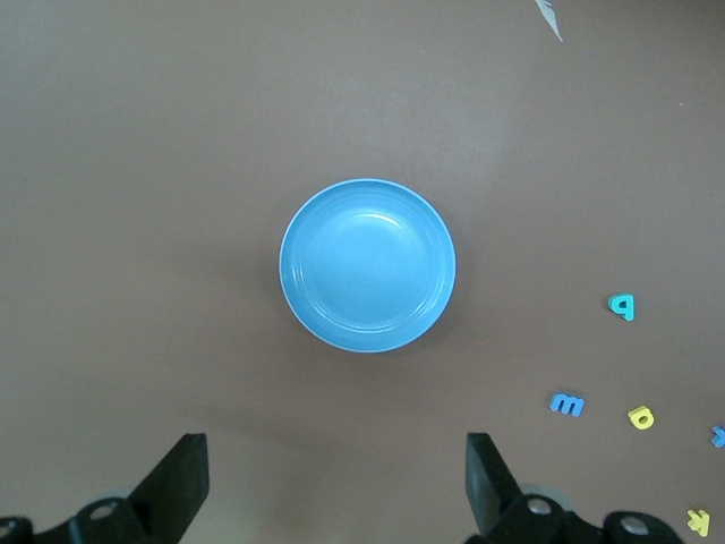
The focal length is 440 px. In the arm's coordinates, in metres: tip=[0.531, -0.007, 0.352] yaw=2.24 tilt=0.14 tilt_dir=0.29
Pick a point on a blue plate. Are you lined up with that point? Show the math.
Blue plate: at (368, 255)
Where the gripper would land: (372, 264)
Error right in the picture: about -0.004 m
Error up in the picture: about 0.011 m
Picture right, in the arm's axes = (cos(yaw), sin(yaw)) = (cos(2.24), sin(2.24)) = (-0.620, 0.784)
Picture up, in the arm's axes = (-sin(yaw), cos(yaw)) = (-0.784, -0.620)
Move = error right * picture right + error up * picture up = -0.004 * (-0.620, 0.784) + 0.011 * (-0.784, -0.620) = (-0.006, -0.010) m
Target = tip + move = (0.531, -0.007) + (-0.006, -0.010) = (0.525, -0.017) m
Distance to move = sqrt((-0.006)^2 + (-0.010)^2) = 0.012 m
Lined up (within 0.02 m)? 0.012 < 0.02, so yes
